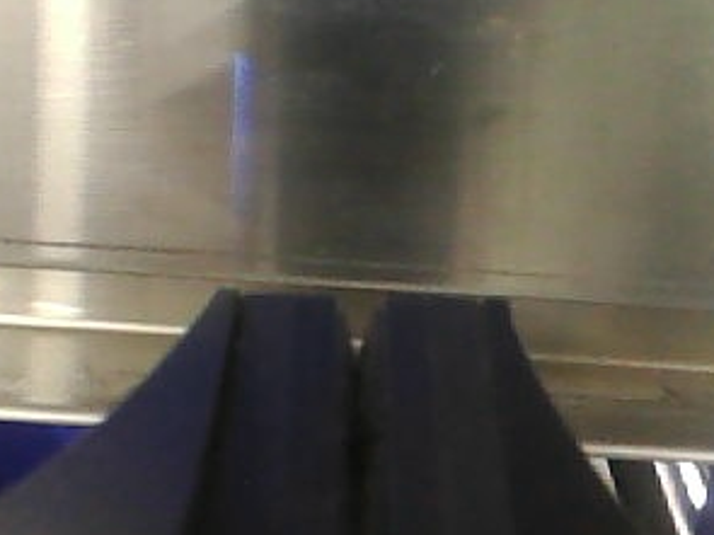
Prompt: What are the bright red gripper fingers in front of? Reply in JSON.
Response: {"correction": "The gripper fingers are dark, not bright red", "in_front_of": "a shiny metal surface"}

Prompt: Depth estimate for the point at (557, 499), please. Report lengths in millimetres. No need to be exact. Just the number.
Response: 87

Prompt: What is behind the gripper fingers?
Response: A shiny metal surface

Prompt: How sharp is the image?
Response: Blurry and soft

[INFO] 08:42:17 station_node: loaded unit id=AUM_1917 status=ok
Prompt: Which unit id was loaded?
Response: The loaded unit id was AUM_1917.

